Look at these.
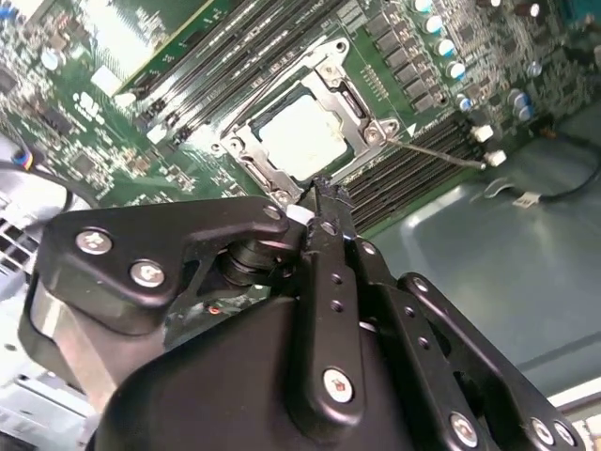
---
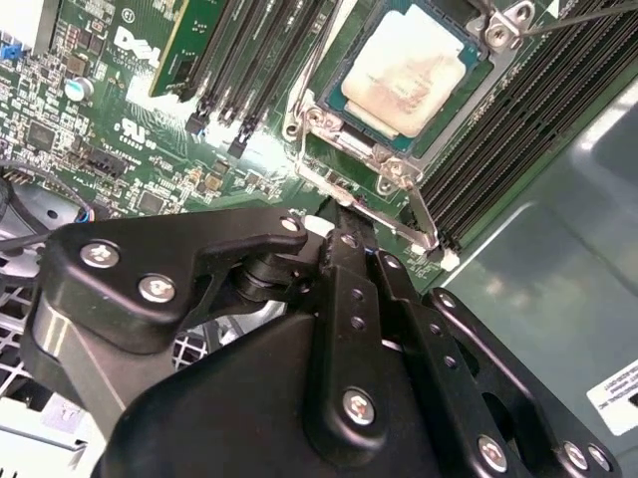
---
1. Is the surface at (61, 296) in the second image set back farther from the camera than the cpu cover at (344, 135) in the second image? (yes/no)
no
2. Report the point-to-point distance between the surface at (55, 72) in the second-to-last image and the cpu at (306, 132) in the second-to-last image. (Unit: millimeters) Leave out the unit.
144
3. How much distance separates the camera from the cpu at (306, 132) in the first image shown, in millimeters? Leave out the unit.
220
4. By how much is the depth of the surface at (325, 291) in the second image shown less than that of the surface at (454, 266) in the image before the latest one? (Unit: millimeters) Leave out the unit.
118
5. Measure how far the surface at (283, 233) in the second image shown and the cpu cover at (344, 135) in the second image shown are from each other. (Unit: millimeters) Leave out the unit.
89
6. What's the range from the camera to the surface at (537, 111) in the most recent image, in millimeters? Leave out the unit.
183
